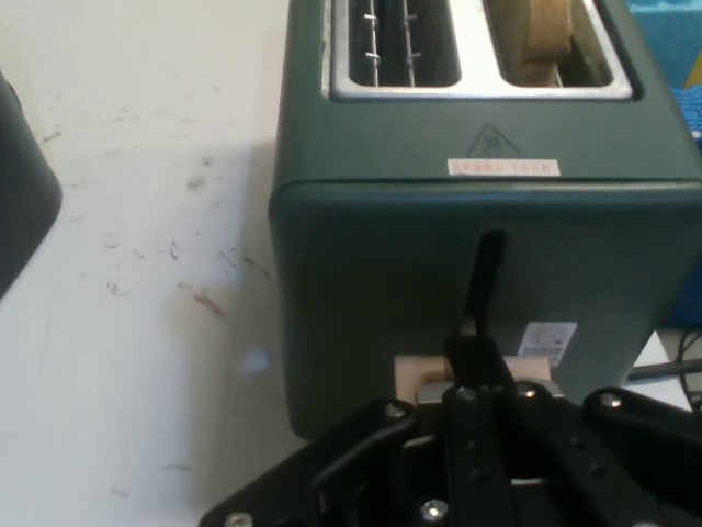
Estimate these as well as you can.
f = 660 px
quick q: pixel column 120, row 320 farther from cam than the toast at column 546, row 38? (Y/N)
Y
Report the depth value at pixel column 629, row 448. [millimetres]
about 135 millimetres
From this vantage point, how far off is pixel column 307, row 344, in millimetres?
about 230 millimetres
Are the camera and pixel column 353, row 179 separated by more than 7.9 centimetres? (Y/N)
Y
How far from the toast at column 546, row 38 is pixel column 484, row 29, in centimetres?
about 2.1 centimetres
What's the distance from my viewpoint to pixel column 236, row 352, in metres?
about 0.332 metres
